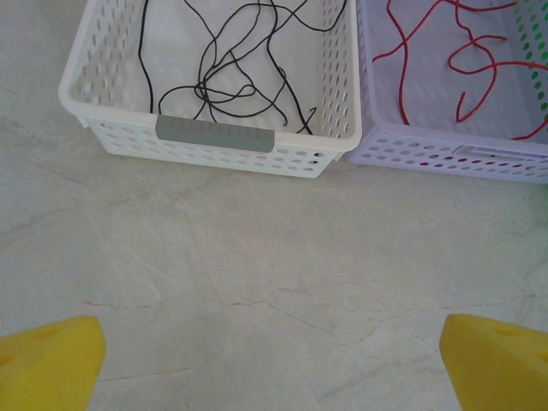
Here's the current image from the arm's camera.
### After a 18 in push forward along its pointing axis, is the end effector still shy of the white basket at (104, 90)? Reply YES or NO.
NO

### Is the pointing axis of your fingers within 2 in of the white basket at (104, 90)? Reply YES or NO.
NO

